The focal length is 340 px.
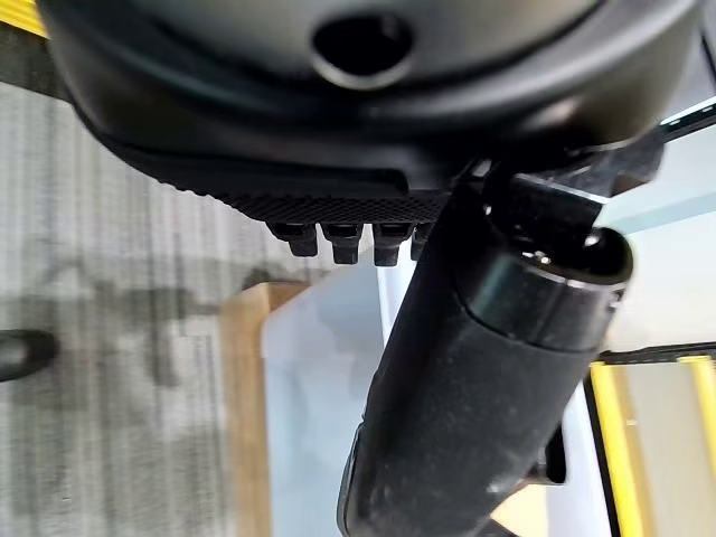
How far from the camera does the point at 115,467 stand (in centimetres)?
48.9

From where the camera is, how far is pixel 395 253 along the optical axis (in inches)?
6.91

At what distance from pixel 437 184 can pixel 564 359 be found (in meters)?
0.040

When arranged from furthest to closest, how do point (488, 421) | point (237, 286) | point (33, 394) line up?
1. point (237, 286)
2. point (33, 394)
3. point (488, 421)

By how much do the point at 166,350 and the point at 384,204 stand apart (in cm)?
59.6

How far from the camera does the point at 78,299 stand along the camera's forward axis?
49.4 cm

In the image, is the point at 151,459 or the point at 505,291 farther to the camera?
the point at 151,459

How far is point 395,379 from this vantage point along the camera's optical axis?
0.076m

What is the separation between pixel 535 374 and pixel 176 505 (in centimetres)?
66.5

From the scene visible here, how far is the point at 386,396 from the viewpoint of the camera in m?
0.079

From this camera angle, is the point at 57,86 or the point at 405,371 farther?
the point at 57,86

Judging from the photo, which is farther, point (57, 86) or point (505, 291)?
point (57, 86)

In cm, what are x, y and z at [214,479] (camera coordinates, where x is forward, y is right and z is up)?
(57.0, -27.4, -32.7)

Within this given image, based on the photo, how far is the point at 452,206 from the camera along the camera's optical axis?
0.067 metres

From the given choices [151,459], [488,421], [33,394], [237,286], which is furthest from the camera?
[237,286]

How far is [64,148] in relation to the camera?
0.511 m

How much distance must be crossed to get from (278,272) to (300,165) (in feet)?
2.260

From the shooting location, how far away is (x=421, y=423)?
0.243 ft

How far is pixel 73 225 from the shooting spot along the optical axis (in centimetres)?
50.3

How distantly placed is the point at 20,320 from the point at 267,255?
37.8 cm

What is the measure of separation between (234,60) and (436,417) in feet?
0.237

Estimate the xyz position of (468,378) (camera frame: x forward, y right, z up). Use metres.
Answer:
(0.068, 0.018, -0.019)

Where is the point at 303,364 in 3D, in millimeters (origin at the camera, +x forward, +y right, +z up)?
(460, -100, -108)
